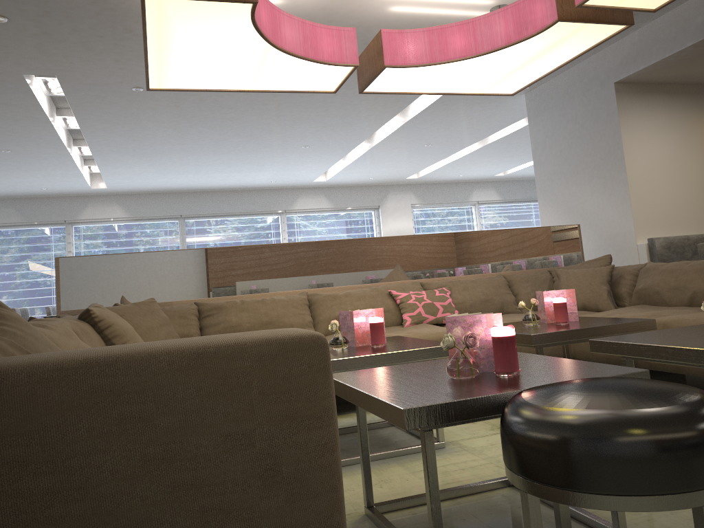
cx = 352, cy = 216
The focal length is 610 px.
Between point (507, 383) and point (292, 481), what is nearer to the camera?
point (292, 481)

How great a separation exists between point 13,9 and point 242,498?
3.79 metres

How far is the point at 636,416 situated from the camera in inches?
40.0

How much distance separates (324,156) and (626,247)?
14.6ft

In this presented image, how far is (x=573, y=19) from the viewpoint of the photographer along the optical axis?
3.04 meters

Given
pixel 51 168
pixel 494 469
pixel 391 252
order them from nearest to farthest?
1. pixel 494 469
2. pixel 391 252
3. pixel 51 168

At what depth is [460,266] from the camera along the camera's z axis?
14.6ft

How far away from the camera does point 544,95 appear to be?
19.7ft

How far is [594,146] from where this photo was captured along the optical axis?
5362mm

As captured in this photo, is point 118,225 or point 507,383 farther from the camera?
point 118,225

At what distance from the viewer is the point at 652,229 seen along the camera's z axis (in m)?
5.01

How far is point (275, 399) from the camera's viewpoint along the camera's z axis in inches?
31.6

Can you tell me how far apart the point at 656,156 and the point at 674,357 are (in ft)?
12.3

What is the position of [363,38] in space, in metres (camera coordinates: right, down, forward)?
(0.08, -1.33, 4.52)

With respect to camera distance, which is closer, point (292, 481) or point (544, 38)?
point (292, 481)

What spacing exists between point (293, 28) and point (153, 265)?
5.63ft

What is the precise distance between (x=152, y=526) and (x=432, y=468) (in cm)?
79

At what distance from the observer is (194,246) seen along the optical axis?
10.3 metres

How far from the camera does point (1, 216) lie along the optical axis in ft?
30.8

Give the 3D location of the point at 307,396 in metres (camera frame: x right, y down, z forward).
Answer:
(-0.06, 0.24, 0.82)

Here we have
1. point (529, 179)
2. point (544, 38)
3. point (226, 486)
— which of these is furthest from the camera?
point (529, 179)

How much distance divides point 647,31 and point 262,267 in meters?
3.46

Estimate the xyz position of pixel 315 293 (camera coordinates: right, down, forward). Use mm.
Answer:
(-235, 496, 3879)
